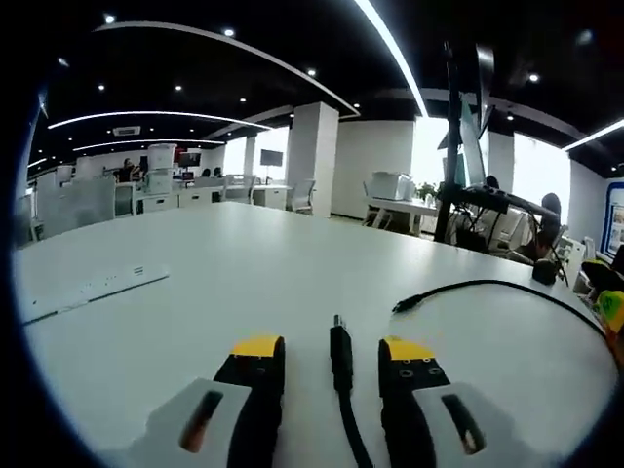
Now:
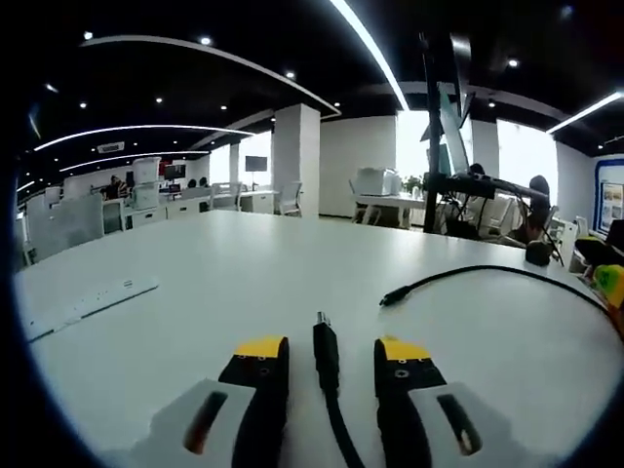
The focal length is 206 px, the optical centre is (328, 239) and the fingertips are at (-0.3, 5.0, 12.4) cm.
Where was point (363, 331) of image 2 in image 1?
[373, 334]
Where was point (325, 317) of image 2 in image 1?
[341, 320]
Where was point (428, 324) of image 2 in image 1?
[436, 332]
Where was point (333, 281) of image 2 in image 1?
[346, 283]
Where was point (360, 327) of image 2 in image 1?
[370, 330]
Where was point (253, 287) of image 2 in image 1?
[266, 283]
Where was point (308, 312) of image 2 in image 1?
[319, 314]
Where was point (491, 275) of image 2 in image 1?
[497, 290]
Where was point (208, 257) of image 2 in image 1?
[220, 249]
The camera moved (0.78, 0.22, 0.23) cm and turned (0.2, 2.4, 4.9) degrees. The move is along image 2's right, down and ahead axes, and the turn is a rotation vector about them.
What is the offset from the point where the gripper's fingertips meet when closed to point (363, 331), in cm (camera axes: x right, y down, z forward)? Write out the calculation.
Match in image 1: (373, 334)
Lens distortion: small
Corrected for the turn = (373, 334) rotated by (-0.2, -2.4, -4.9) degrees = (372, 330)
Shift in x = 372 − 363 = 9 px, too small to triangulate
Depth by eye ≈ 14.1 cm
Right of the camera ≈ 2.6 cm
Down from the camera ≈ 6.8 cm
Offset = (right, down, depth) − fingertips = (2.6, 6.8, 14.1) − (-0.3, 5.0, 12.4) = (2.9, 1.8, 1.7) cm
If I closed now, would that point be between the fingertips? no
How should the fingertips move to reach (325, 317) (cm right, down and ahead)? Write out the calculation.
Match in image 1: (341, 320)
Lens distortion: too large to triangulate
Depth by eye ≈ 14.4 cm
Right of the camera ≈ -0.2 cm
Down from the camera ≈ 5.7 cm
Offset = (right, down, depth) − fingertips = (-0.2, 5.7, 14.4) − (-0.3, 5.0, 12.4) = (0.1, 0.7, 2.0) cm
If I closed now, would that point be between the fingertips? no
